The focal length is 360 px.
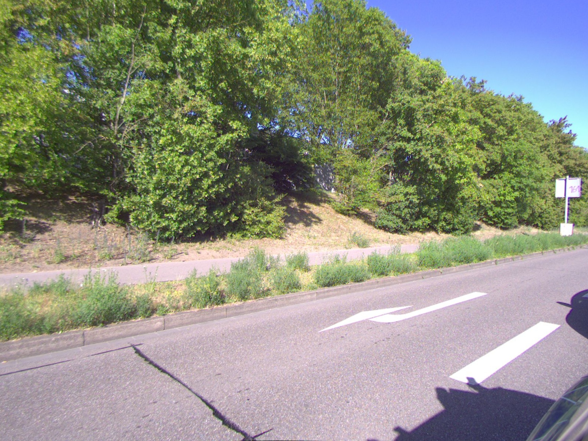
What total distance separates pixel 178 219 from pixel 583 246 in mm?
23398

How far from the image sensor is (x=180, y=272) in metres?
7.89

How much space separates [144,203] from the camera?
9927 millimetres

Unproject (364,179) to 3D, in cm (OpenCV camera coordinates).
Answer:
(345, -194, 1805)

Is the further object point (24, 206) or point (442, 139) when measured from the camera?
point (442, 139)

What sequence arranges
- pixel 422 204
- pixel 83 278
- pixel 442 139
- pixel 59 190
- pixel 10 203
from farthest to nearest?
1. pixel 422 204
2. pixel 442 139
3. pixel 59 190
4. pixel 10 203
5. pixel 83 278

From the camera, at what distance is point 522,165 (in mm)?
26927

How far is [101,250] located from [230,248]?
11.6ft

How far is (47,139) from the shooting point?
9252 mm

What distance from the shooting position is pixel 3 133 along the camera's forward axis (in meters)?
8.68

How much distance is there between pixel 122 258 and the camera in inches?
342

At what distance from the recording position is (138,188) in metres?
9.47

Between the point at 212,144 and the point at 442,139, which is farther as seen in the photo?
the point at 442,139

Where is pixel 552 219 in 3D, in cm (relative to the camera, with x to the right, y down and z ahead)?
(2442, -7, 3549)

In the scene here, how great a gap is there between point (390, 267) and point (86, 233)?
26.2 ft

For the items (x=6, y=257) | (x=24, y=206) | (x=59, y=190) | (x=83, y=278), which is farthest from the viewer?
(x=59, y=190)

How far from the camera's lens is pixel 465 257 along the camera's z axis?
38.2 feet

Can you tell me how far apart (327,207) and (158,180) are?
34.4 feet

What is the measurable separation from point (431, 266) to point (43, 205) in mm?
11078

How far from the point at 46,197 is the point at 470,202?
2100 cm

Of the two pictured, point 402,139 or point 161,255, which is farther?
point 402,139

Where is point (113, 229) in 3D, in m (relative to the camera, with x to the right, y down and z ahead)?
(-5.11, 0.24, 10.14)

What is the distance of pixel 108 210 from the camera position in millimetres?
10203
